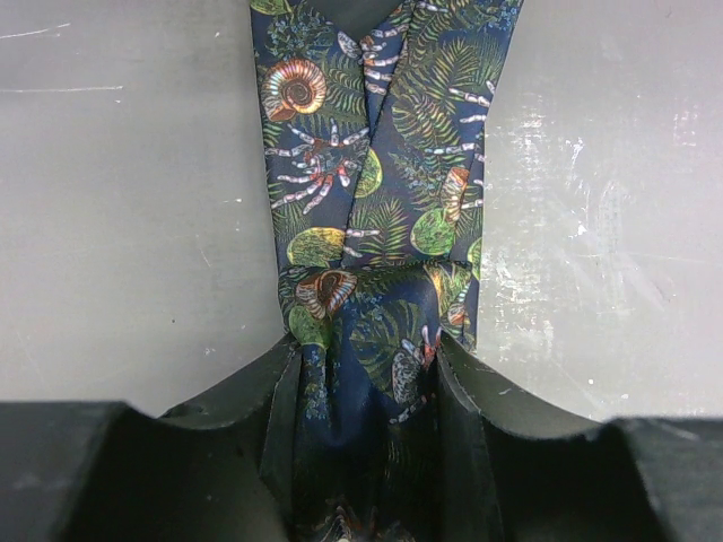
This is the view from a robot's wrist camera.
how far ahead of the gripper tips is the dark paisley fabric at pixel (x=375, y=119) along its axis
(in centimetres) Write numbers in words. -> Five centimetres.
